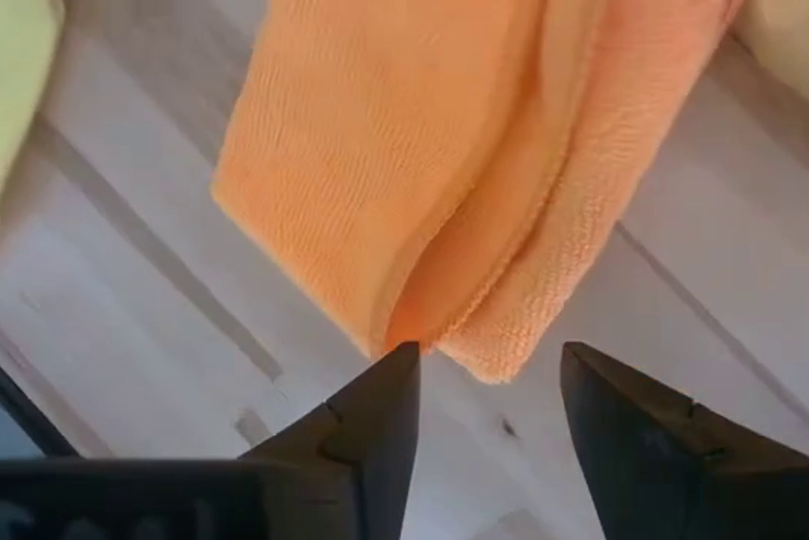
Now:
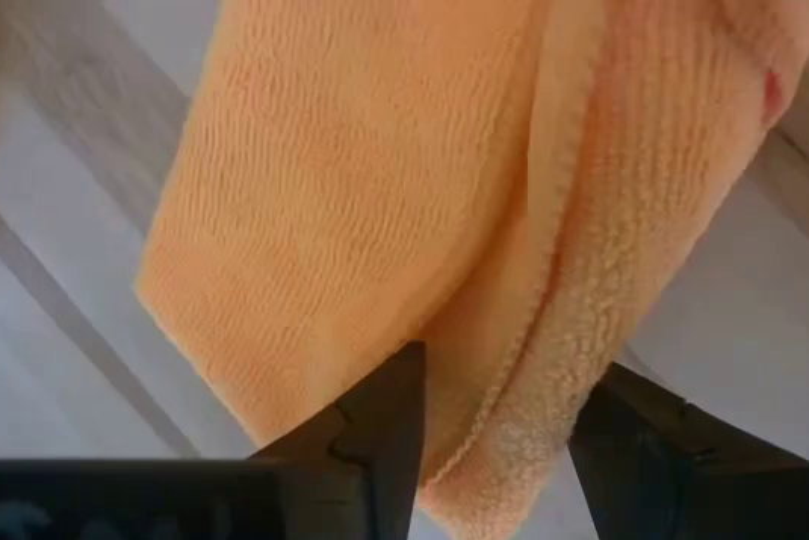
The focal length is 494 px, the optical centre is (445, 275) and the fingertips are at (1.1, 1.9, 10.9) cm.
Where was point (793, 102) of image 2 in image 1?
[743, 1]
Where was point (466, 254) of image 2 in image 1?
[488, 141]
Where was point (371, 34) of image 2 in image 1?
out of view
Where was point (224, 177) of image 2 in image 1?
[286, 97]
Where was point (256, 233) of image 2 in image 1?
[313, 142]
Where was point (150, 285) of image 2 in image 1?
[223, 187]
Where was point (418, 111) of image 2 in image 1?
[445, 28]
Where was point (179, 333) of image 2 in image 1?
[249, 224]
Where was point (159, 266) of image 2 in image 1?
[231, 172]
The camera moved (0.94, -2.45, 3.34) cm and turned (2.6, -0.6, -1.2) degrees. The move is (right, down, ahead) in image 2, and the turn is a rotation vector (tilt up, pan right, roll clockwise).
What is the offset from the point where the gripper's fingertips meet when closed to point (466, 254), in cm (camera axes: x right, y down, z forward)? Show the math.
Match in image 1: (488, 141)
Lens distortion: small
With the camera's turn undone = (488, 141) rotated by (-2.6, 0.6, 1.2) degrees = (495, 166)
Disparity in y = 166 - 254 = -88 px
Pixels from centre = 166 - 275 = -109 px
Depth = (focal length * move down - pixels from centre * move ahead) / disparity = (494 * (-2.45) - (-109) * 3.34) / (-88) = (-1210.3 - (-364.06)) / (-88) = -846.24 / (-88) = 9.6 cm
Right of the camera = (x - centre x) * depth / focal length = (466 - 445) * 9.6 / 494 = 0.4 cm
Down from the camera = (y - centre y) * depth / focal length = (254 - 275) * 9.6 / 494 = -0.4 cm
From the fingertips = (right, down, depth) - fingertips = (0.4, -0.4, 9.6) - (1.1, 1.9, 10.9) = (-0.7, -2.3, -1.3) cm
Is that point where the fingertips would close? no
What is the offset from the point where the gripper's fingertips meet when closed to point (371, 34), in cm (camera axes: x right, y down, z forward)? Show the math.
Match in image 1: out of view, so can't triangulate
Depth by eye ≈ 10.8 cm
Right of the camera = (x - centre x) * depth / focal length = (371 - 445) * 10.8 / 494 = -1.6 cm
Down from the camera = (y - centre y) * depth / focal length = (34 - 275) * 10.8 / 494 = -5.3 cm
From the fingertips = (right, down, depth) - fingertips = (-1.6, -5.3, 10.8) - (1.1, 1.9, 10.9) = (-2.7, -7.2, -0.1) cm
Is that point where the fingertips would close? no
